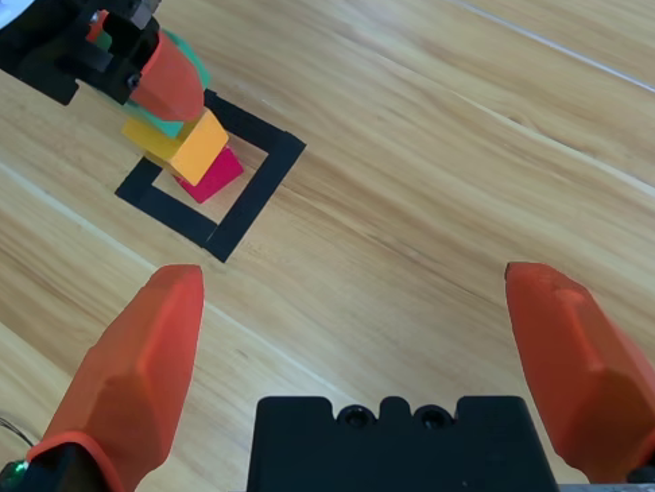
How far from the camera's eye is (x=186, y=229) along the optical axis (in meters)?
0.372

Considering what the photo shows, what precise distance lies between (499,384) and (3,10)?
0.302 meters

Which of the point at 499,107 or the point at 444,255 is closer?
the point at 444,255

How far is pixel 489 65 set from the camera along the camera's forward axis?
1.241 ft

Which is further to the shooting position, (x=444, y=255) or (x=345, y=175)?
(x=345, y=175)

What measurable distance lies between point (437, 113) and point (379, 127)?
4.2 cm

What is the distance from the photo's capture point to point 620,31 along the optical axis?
37.3cm

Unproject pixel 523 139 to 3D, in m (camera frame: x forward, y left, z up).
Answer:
(0.360, -0.134, 0.073)

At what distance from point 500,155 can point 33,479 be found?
13.34 inches

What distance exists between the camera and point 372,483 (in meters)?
0.069

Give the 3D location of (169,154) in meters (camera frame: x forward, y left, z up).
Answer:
(0.299, 0.089, 0.052)

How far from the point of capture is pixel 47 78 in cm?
19.9

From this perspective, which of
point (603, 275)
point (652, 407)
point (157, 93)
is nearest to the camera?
point (652, 407)

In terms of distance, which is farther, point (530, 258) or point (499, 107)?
point (499, 107)

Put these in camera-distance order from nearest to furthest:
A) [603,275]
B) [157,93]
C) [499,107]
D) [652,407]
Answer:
[652,407] → [157,93] → [603,275] → [499,107]

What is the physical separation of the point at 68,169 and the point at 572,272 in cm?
36.4

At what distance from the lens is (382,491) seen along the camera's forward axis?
0.068 meters

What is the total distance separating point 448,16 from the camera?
393 mm

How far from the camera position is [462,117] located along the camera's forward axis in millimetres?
370

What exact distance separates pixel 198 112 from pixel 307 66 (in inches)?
5.81

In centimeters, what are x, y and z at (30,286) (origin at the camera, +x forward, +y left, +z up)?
(37.5, 21.1, -2.9)

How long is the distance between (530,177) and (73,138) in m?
0.336

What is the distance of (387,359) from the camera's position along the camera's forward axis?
33.3 centimetres
